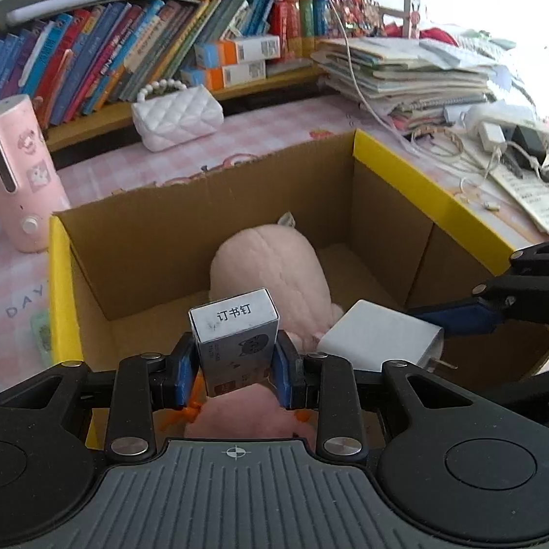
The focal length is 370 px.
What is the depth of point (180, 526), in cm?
4.2
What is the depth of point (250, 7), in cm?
57.3
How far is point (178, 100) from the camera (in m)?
0.511
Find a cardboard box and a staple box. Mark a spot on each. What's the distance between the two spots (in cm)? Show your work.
Cardboard box: pixel (425, 196), depth ≈ 21.8 cm
Staple box: pixel (233, 334), depth ≈ 11.7 cm
Difference across the image ≈ 14.2 cm
Depth difference = 21.8 − 11.7 = 10.1 cm
Distance = √(difference across the image² + depth difference²) = √(14.2² + 10.1²) = 17.4 cm
